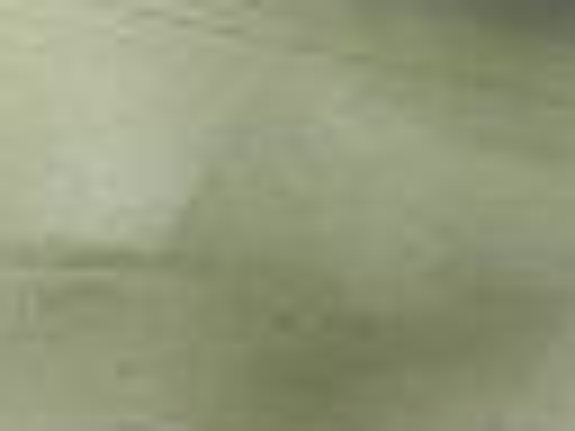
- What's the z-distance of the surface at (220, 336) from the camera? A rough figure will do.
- The depth is 68 cm.
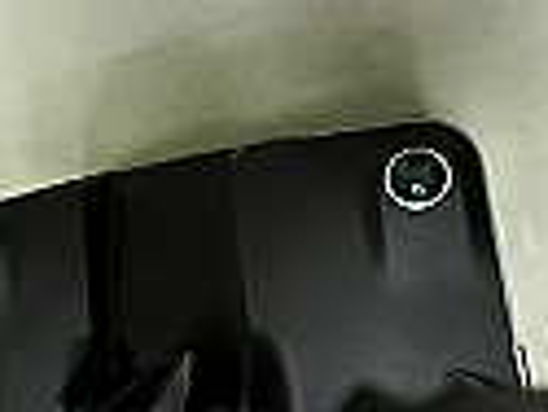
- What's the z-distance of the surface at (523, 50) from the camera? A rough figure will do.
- The depth is 59 cm.
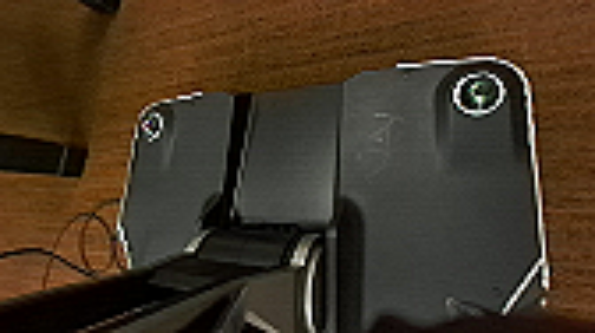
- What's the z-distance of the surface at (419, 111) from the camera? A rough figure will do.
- The depth is 42 cm.
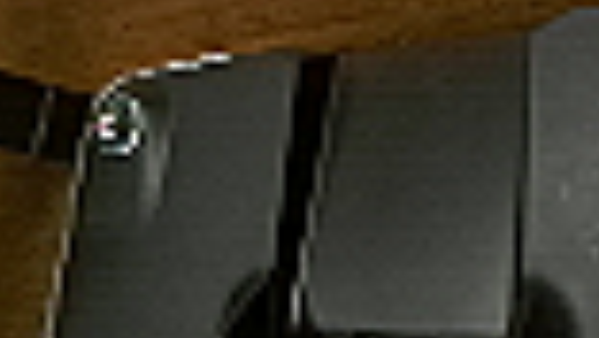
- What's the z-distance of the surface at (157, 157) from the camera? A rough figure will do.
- The depth is 63 cm.
